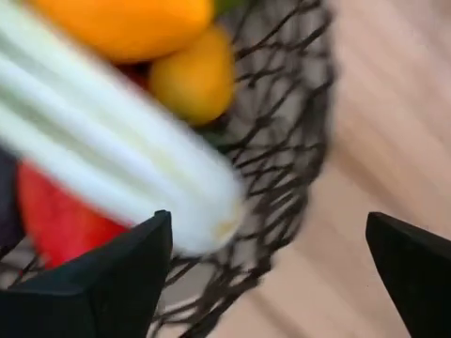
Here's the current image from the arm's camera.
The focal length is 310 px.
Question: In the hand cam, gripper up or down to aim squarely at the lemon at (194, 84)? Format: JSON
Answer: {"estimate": "up"}

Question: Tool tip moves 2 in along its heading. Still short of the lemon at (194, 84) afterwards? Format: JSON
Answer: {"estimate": true}

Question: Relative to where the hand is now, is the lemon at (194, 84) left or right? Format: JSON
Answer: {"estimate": "left"}

